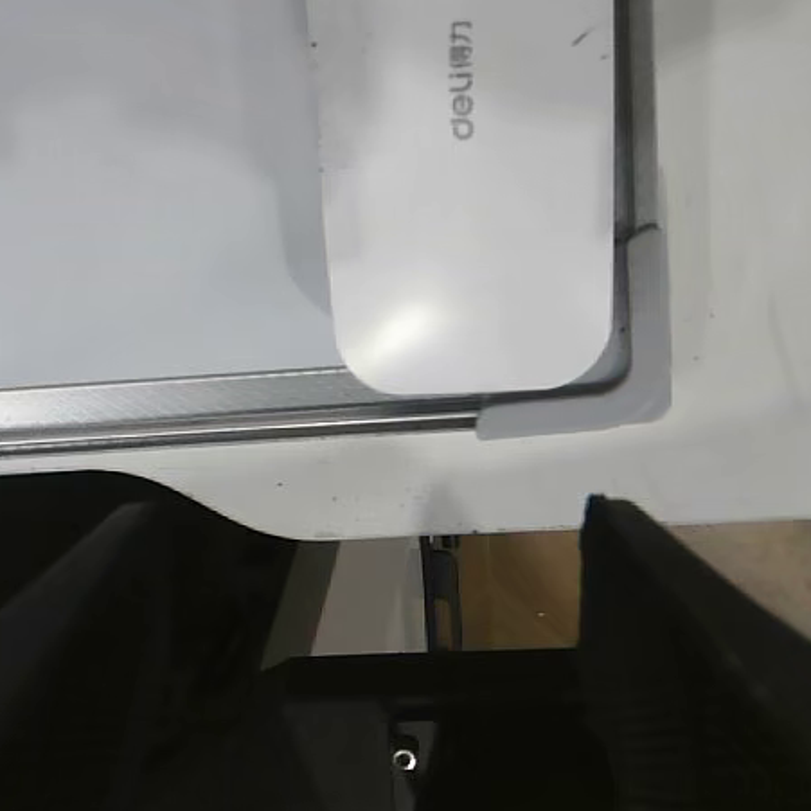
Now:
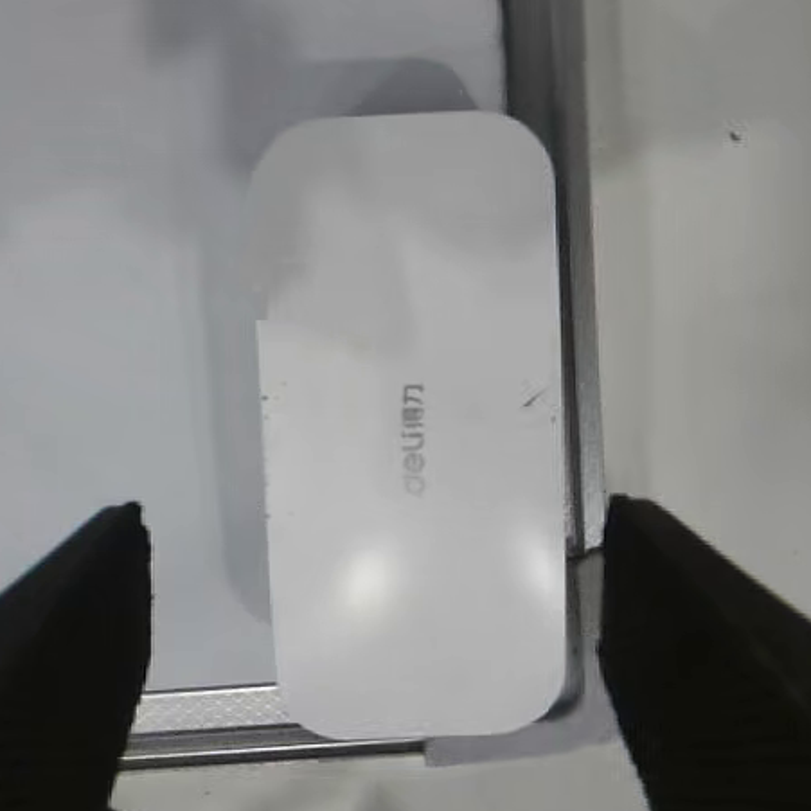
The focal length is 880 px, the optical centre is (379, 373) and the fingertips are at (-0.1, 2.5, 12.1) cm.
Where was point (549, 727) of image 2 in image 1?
[595, 401]
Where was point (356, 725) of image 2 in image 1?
[411, 378]
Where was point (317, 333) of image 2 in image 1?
out of view
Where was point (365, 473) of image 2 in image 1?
[414, 118]
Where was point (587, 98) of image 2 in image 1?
out of view
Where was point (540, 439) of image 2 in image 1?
[590, 78]
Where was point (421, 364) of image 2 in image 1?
out of view
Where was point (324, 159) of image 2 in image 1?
out of view
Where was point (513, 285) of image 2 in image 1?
out of view
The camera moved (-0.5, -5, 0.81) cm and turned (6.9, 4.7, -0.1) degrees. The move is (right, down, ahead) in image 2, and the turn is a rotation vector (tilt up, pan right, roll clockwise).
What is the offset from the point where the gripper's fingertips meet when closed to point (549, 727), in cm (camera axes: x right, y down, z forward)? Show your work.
Match in image 1: (595, 401)
Lens distortion: small
Without the rotation = (595, 401) rotated by (-6.9, -4.7, 0.1) degrees = (522, 507)
Parallax in y = 507 - 727 = -220 px
Pixels from centre = 507 - 373 = 134 px
Depth = (focal length × move down - pixels from centre × move ahead) / parallax = (880 × (-5) - 134 × 0.81) / (-220) = (-4400 - 108.54) / (-220) = -4508.54 / (-220) = 20.5 cm
Right of the camera = (x - centre x) × depth / focal length = (549 - 379) × 20.5 / 880 = 4.0 cm
Down from the camera = (y - centre y) × depth / focal length = (727 - 373) × 20.5 / 880 = 8.2 cm
From the fingertips = (right, down, depth) - fingertips = (4.0, 8.2, 20.5) - (-0.1, 2.5, 12.1) = (4.1, 5.7, 8.4) cm
Would the fingertips close on that exact spot? no
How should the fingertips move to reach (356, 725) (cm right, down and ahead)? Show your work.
Match in image 1: (411, 378)
Lens distortion: small
Without the rotation = (411, 378) rotated by (-6.9, -4.7, 0.1) degrees = (339, 485)
Parallax in y = 485 - 725 = -240 px
Pixels from centre = 485 - 373 = 112 px
Depth = (focal length × move down - pixels from centre × move ahead) / parallax = (880 × (-5) - 112 × 0.81) / (-240) = (-4400 - 90.72) / (-240) = -4490.72 / (-240) = 18.7 cm
Right of the camera = (x - centre x) × depth / focal length = (356 - 379) × 18.7 / 880 = -0.5 cm
Down from the camera = (y - centre y) × depth / focal length = (725 - 373) × 18.7 / 880 = 7.5 cm
From the fingertips = (right, down, depth) - fingertips = (-0.5, 7.5, 18.7) - (-0.1, 2.5, 12.1) = (-0.4, 5.0, 6.6) cm
Would the fingertips close on that exact spot? no
